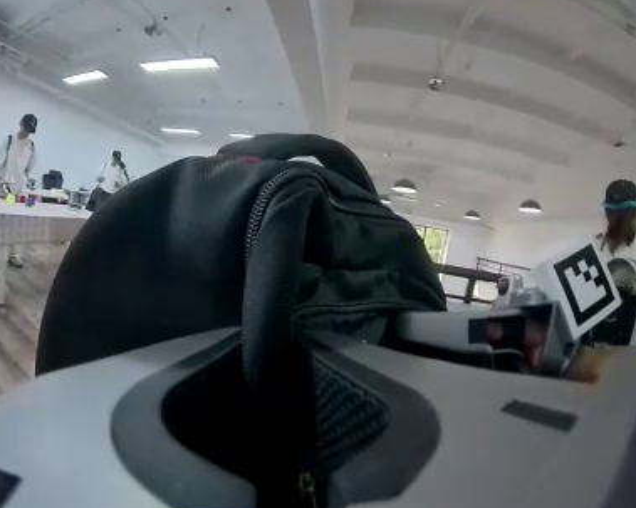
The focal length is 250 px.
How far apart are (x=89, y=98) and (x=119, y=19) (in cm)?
261.0

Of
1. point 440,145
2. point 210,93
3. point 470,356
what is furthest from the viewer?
point 440,145

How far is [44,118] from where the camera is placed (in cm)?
283.6

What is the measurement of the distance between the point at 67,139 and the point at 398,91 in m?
7.109

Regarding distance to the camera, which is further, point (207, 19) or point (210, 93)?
point (210, 93)

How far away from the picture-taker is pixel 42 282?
5.437 feet

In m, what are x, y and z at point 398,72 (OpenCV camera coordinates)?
(1.446, -2.868, 3.503)

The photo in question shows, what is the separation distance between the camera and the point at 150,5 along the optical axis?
74.19 inches

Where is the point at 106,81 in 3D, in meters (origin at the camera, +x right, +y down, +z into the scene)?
(-4.792, -3.881, 3.686)

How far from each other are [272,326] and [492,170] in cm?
817.5

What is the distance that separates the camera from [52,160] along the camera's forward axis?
3.401m

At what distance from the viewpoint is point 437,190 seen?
295.41 inches

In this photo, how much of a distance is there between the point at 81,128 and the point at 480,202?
11.182 meters

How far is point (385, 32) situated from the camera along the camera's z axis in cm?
256.1

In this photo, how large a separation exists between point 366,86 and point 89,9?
4777mm

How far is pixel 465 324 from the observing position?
0.177m

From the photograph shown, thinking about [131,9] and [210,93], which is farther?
[210,93]

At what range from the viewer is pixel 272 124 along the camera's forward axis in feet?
20.168

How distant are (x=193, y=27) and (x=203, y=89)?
226.8 centimetres

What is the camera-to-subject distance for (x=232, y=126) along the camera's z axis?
20.507ft

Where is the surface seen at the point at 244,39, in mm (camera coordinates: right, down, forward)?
(-993, -3200, 2840)

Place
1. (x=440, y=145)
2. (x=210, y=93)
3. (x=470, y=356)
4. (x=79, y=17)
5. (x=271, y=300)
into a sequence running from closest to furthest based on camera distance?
(x=271, y=300), (x=470, y=356), (x=79, y=17), (x=210, y=93), (x=440, y=145)

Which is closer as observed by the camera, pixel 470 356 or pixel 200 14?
pixel 470 356
